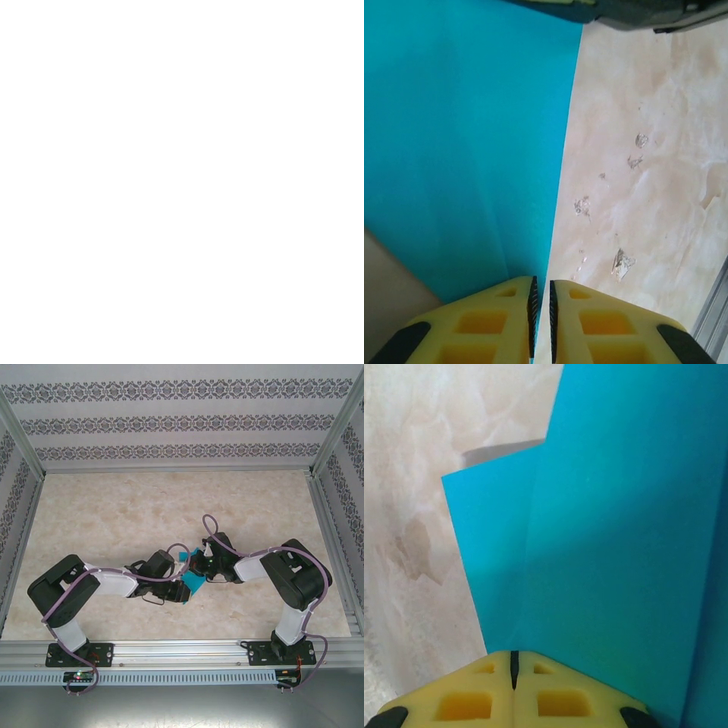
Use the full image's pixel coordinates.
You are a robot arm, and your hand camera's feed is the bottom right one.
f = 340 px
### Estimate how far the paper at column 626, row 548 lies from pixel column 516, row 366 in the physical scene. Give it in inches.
~1.9 in

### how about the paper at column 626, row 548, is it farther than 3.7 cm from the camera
yes

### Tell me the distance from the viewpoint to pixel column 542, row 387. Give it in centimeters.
7.1 cm, roughly.

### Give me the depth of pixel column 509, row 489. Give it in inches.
Approximately 3.2 in.

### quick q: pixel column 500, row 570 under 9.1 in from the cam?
yes

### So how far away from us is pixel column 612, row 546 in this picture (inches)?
The depth is 2.7 in.

